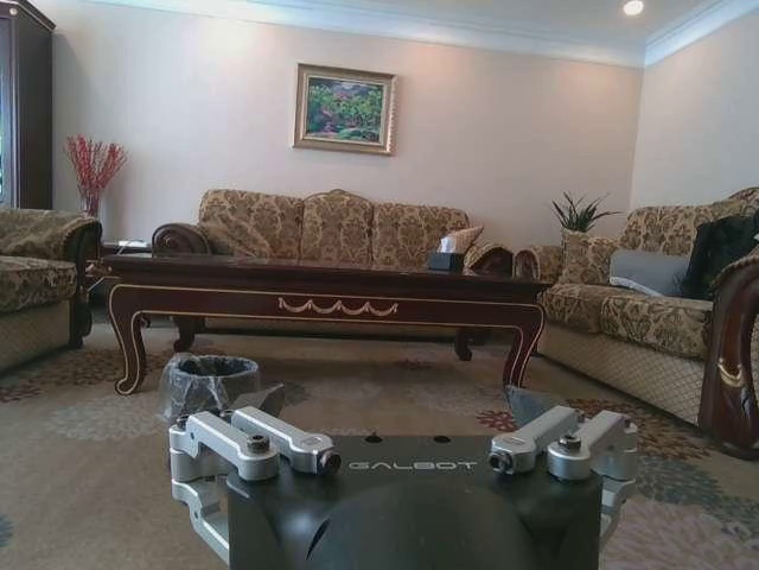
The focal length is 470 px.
Operator: Depth estimate for the framed painting @ <346, 106>, please.
Robot: roughly 3.71 metres
Operator: Does the framed painting @ <346, 106> stretch wider than 0.3 metres?
Robot: yes
